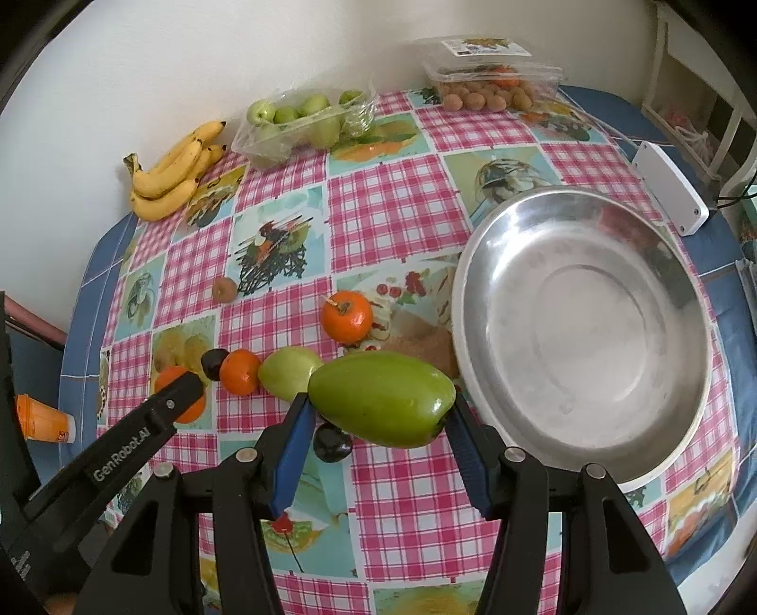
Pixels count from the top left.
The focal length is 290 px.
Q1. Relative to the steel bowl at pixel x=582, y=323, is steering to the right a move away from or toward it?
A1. toward

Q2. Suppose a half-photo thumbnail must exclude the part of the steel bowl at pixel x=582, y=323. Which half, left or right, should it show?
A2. left

